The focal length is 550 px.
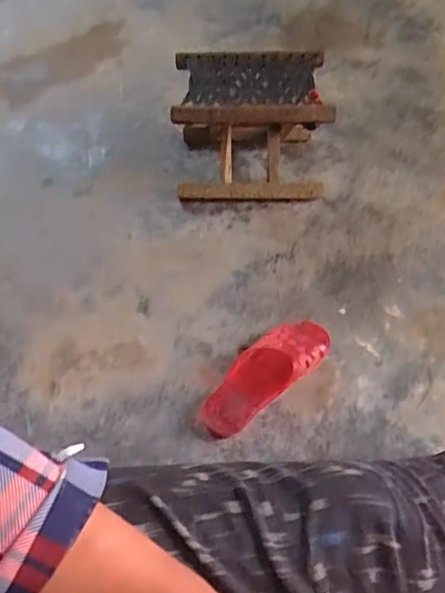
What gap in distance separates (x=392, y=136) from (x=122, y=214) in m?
0.596

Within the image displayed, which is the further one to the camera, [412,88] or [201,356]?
[412,88]

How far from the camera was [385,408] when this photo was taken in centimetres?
79.3

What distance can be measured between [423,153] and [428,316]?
0.417m

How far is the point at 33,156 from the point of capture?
50.10 inches

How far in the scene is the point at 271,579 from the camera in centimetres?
34.0

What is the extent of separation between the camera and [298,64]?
3.235ft

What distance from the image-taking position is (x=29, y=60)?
1.409 metres

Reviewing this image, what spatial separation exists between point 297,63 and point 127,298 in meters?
0.515

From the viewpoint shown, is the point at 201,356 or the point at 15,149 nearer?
the point at 201,356

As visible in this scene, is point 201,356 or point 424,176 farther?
point 424,176

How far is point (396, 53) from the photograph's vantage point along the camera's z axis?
1.354m

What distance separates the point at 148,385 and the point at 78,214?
0.451 m

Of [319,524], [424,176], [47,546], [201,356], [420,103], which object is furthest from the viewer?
[420,103]

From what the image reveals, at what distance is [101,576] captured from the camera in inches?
10.33

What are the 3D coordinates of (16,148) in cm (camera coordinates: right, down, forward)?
(-47.9, -34.5, 128.9)

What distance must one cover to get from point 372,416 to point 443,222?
1.389 ft

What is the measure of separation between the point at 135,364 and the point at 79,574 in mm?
592

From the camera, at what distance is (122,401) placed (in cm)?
81.3

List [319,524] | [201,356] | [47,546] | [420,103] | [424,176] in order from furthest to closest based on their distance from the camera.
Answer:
[420,103], [424,176], [201,356], [319,524], [47,546]

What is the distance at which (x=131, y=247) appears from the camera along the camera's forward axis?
97.4 cm

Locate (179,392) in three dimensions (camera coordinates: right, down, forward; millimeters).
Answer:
(-64, 142, 808)

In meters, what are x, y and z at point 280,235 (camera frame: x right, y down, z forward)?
(0.106, -0.112, 1.009)
